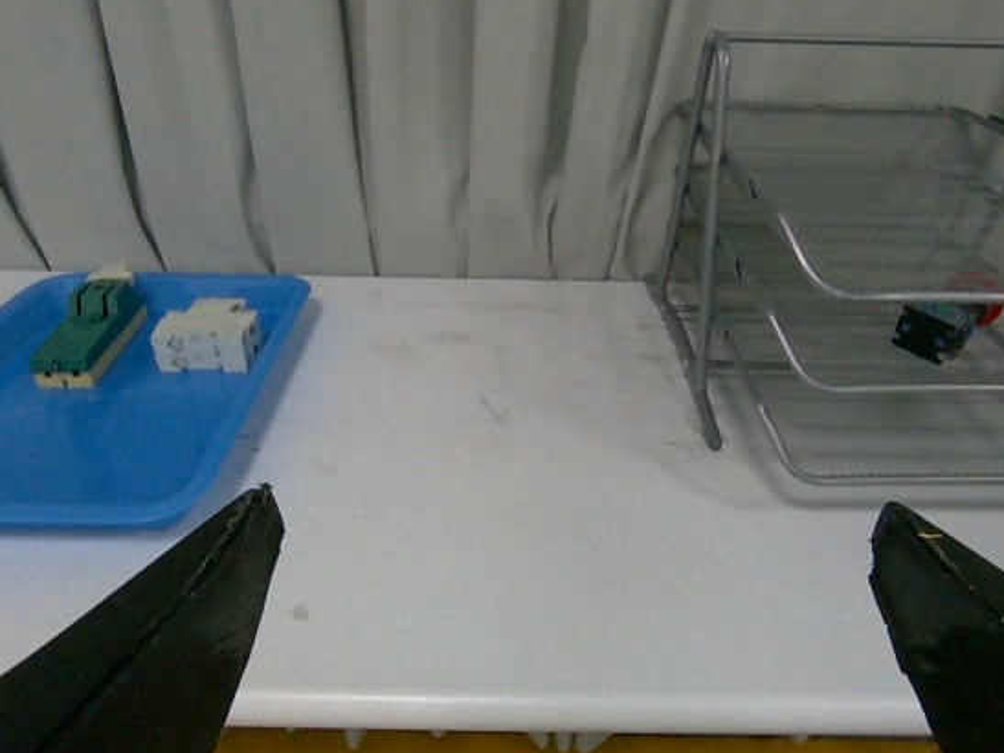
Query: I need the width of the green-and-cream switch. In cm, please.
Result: about 5 cm
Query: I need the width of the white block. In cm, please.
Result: about 8 cm
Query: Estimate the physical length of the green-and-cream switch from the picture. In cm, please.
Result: about 12 cm
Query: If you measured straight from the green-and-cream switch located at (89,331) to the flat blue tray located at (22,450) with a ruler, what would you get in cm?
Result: about 11 cm
